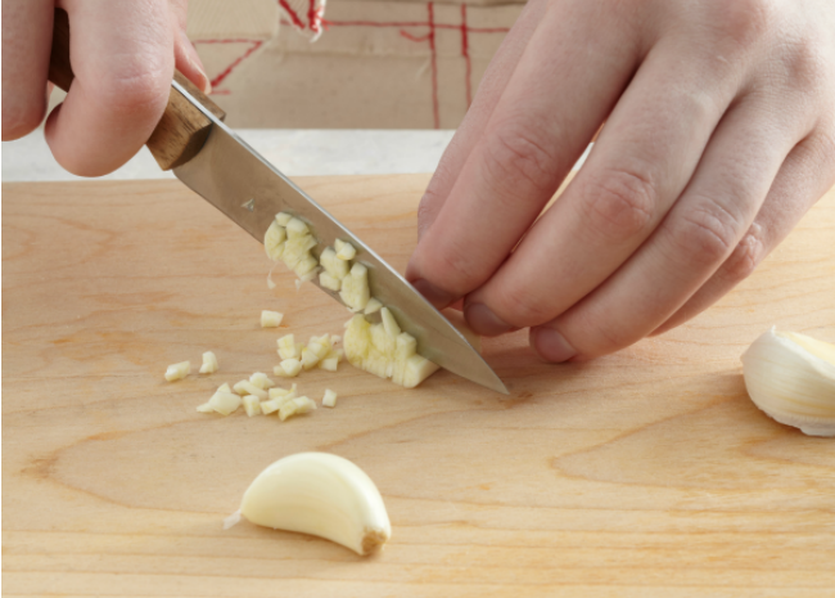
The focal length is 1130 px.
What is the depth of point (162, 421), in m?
0.258
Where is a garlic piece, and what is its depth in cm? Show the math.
Pixel: (320, 502)
Endpoints: (251, 485), (388, 520)
Size in pixels = sqrt((388 - 251)**2 + (520 - 485)**2) = 141 px
Actual size ~ 2.9 cm
Distance = focal length * actual size / size in pixels = 1130 * 2.9 / 141 = 23.2 cm
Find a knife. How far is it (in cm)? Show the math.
Pixel: (276, 194)
Endpoints: (57, 32), (504, 387)
Size in pixels = sqrt((504 - 57)**2 + (387 - 32)**2) = 571 px
Actual size ~ 13.3 cm
Distance = focal length * actual size / size in pixels = 1130 * 13.3 / 571 = 26.3 cm
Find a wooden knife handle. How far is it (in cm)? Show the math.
Pixel: (175, 118)
Endpoints: (53, 44), (204, 142)
Size in pixels = sqrt((204 - 53)**2 + (142 - 44)**2) = 180 px
Actual size ~ 4.1 cm
Distance = focal length * actual size / size in pixels = 1130 * 4.1 / 180 = 25.7 cm
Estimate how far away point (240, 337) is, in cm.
28.3
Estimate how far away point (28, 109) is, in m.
0.237
